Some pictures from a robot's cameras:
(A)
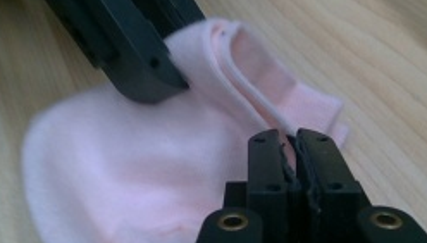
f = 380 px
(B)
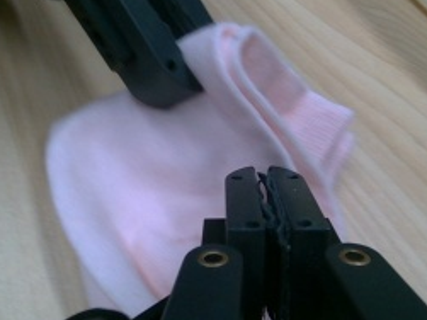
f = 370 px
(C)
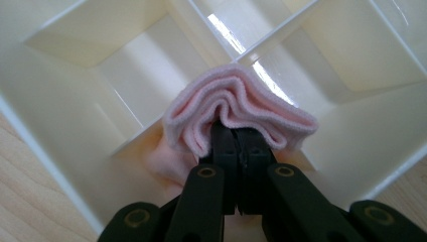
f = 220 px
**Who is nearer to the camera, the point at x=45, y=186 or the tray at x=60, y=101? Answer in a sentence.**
Between the point at x=45, y=186 and the tray at x=60, y=101, the one closer to the camera is the tray at x=60, y=101.

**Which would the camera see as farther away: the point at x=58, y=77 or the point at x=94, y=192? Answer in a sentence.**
Of the two, the point at x=58, y=77 and the point at x=94, y=192, the farther is the point at x=58, y=77.

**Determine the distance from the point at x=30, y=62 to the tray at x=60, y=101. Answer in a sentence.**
Between the point at x=30, y=62 and the tray at x=60, y=101, the distance is 1.9 cm.

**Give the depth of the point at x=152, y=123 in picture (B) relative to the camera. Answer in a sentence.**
The point at x=152, y=123 in picture (B) sits 10.8 cm from the camera.

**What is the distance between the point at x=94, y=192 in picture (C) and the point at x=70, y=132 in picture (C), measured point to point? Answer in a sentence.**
A straight line from the point at x=94, y=192 in picture (C) to the point at x=70, y=132 in picture (C) would be 2.5 cm long.

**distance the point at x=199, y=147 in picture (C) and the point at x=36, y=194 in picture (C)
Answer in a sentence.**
From the point at x=199, y=147 in picture (C) to the point at x=36, y=194 in picture (C) it is 12.1 cm.

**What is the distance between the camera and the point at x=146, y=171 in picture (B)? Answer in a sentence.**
Measured from the camera, the point at x=146, y=171 in picture (B) is 10.7 cm away.

